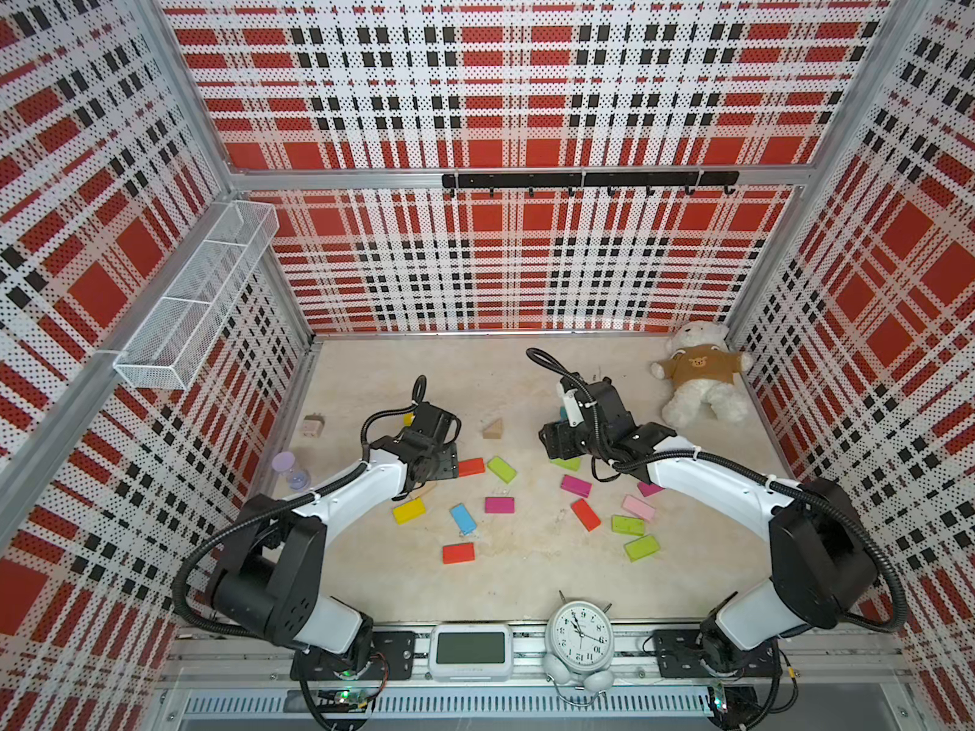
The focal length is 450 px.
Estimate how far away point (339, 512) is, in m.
0.49
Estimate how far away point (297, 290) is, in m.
1.15
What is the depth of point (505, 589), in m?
0.83
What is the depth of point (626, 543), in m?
0.87
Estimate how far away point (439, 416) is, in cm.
73.1
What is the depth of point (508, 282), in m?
1.17
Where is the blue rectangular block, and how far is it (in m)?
(465, 521), 0.903 m
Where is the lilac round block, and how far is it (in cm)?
(280, 460), 89.2 cm
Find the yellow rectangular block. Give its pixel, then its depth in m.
(409, 510), 0.914 m
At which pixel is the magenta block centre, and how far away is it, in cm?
(492, 505), 91.9 cm
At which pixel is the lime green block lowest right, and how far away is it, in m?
(641, 546), 0.866 m
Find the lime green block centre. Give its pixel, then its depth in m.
(496, 465), 0.974 m
